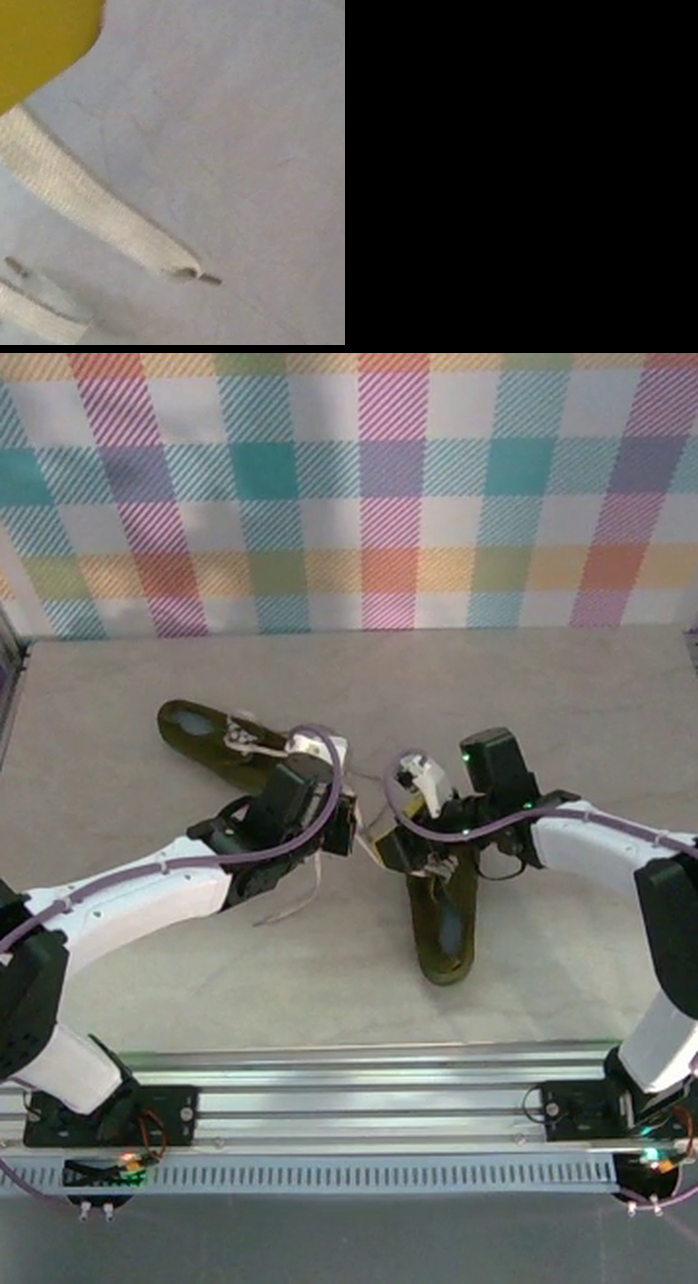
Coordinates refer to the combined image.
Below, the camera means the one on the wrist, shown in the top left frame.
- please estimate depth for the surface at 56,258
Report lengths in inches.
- Roughly 10.6 in
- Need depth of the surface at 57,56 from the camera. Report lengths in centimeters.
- Roughly 7.8 cm
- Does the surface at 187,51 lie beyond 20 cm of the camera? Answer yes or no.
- Yes
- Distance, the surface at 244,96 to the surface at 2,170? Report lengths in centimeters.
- Roughly 13.1 cm
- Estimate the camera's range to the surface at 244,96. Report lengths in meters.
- Roughly 0.262 m
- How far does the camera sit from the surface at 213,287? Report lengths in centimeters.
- Roughly 22.1 cm
